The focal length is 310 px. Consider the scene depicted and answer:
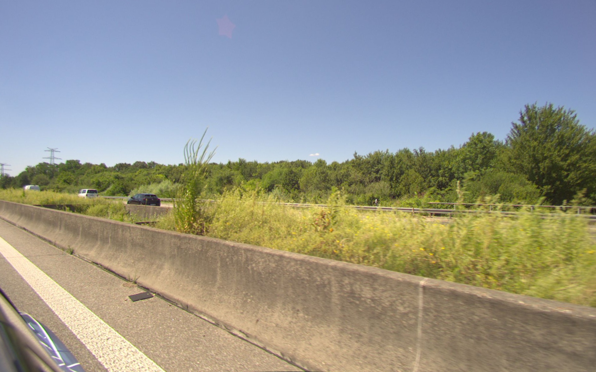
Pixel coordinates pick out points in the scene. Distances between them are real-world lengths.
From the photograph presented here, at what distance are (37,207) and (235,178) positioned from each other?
56.7m

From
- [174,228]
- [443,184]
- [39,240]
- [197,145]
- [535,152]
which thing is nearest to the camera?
[197,145]

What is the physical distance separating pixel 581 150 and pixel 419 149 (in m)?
22.1

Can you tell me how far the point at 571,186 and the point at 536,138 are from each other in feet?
17.6

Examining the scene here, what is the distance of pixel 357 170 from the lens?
47263 millimetres

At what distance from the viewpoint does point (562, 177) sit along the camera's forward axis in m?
29.2

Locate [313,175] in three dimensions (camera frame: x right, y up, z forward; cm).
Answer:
(378, 176, 5803)

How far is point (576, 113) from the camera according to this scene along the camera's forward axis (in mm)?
31472

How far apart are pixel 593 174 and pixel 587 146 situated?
3319mm

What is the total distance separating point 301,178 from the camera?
62.4m

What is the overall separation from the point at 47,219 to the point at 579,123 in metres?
41.7

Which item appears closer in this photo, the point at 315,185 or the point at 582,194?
the point at 582,194

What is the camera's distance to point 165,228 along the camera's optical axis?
1104 centimetres

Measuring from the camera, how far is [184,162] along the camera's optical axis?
15.0ft

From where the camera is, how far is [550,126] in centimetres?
3128

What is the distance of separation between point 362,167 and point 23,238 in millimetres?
41872

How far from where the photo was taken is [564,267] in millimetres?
2202

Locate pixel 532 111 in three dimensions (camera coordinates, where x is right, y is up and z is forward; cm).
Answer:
(2528, 756, 3269)

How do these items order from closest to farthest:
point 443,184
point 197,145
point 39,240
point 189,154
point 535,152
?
point 189,154 → point 197,145 → point 39,240 → point 535,152 → point 443,184

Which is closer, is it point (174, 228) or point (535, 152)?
point (174, 228)

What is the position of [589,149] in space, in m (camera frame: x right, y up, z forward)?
(27.68, 3.19, 29.02)

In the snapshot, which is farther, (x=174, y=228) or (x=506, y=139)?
(x=506, y=139)

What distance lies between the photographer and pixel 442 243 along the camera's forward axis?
8.84 ft
